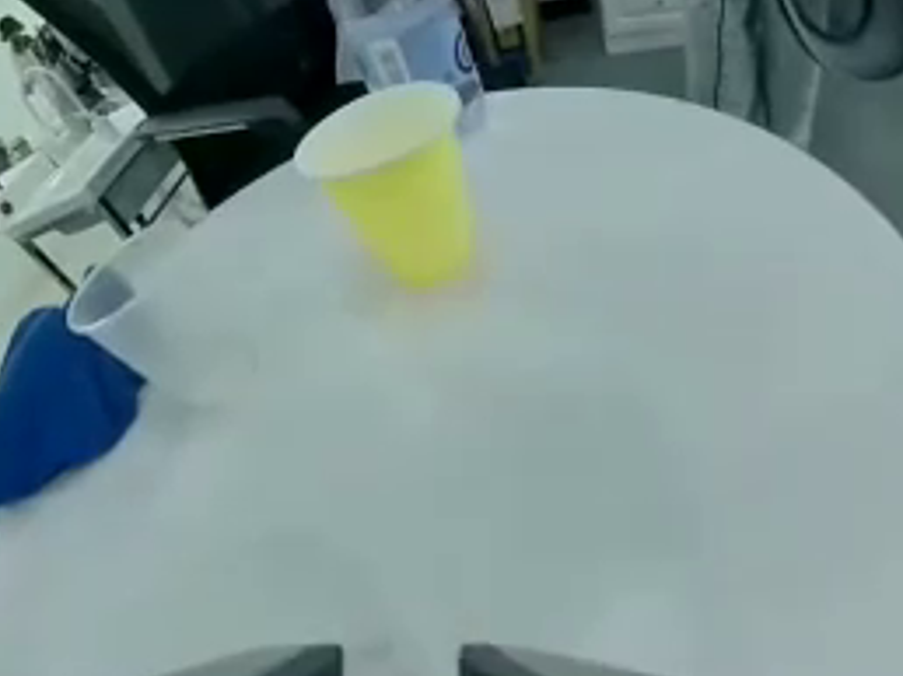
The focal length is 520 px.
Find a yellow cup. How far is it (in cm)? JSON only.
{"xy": [390, 166], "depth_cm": 19.3}
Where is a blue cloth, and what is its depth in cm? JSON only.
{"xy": [64, 401], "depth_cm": 25.9}
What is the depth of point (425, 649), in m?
0.154
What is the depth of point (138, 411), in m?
0.281
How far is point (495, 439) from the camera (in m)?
0.192
